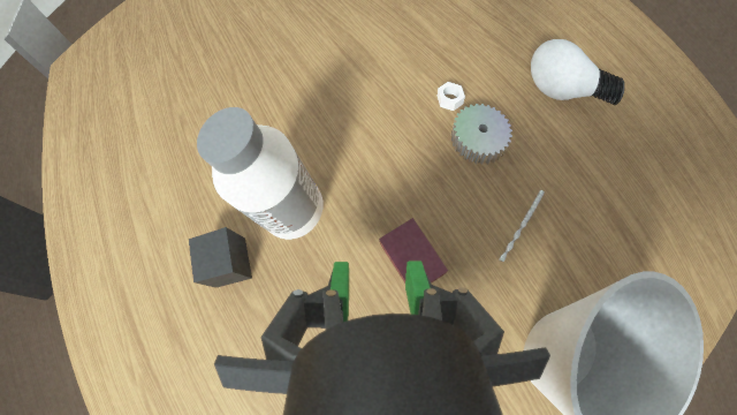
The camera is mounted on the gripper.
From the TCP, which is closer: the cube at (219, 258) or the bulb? the cube
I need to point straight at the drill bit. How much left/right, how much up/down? 10.4 cm right, then 0.9 cm up
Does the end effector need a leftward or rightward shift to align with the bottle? left
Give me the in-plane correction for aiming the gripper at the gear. 7.4 cm right, then 6.0 cm up
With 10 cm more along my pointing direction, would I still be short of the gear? nope
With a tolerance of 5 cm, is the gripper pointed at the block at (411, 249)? yep
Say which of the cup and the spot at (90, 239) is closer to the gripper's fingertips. the cup
